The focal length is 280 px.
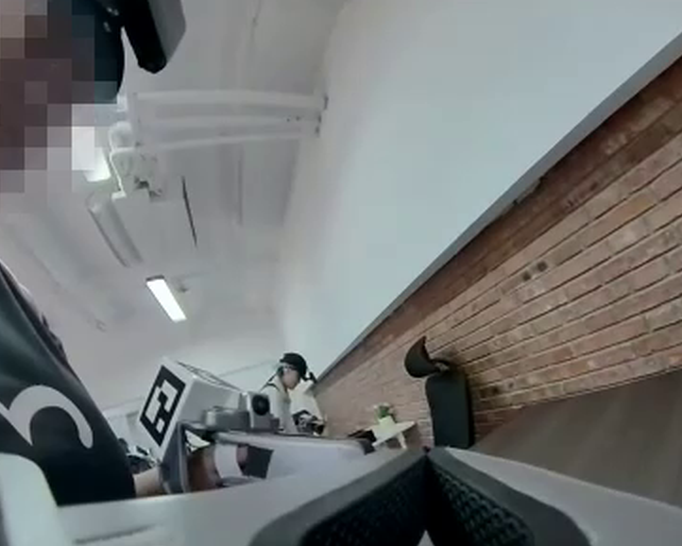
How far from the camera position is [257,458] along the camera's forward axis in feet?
0.54

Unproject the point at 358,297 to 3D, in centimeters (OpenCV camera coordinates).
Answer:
(9.6, 14.2, 169.3)

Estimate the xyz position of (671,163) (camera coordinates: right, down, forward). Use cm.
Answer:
(69.2, -28.7, 35.3)

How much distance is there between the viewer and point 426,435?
1.48 m

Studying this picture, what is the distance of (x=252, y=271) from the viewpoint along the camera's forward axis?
3.79 m

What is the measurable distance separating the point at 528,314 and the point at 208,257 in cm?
327.8

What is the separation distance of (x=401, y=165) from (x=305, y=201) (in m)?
1.34

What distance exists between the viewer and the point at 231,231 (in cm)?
305.0

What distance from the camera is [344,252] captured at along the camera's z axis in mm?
1765

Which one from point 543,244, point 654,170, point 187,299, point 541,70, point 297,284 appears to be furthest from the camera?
point 187,299

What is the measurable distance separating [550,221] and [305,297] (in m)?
2.34

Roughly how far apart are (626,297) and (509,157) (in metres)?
0.49

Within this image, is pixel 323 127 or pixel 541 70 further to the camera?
pixel 323 127

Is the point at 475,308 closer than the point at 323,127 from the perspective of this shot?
Yes

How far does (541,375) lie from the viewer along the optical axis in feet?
2.46

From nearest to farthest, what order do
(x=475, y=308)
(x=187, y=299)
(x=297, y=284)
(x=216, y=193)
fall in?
(x=475, y=308) → (x=216, y=193) → (x=297, y=284) → (x=187, y=299)

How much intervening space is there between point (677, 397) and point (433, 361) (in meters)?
0.87

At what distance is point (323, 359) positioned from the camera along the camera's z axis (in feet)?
8.81

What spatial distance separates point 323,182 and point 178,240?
1.80 m

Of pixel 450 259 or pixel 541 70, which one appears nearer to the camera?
pixel 541 70

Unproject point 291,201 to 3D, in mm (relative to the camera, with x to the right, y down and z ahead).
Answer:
(-459, -655, 2728)

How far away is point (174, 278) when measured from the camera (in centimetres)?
336.9

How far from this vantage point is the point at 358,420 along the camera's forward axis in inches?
100.06
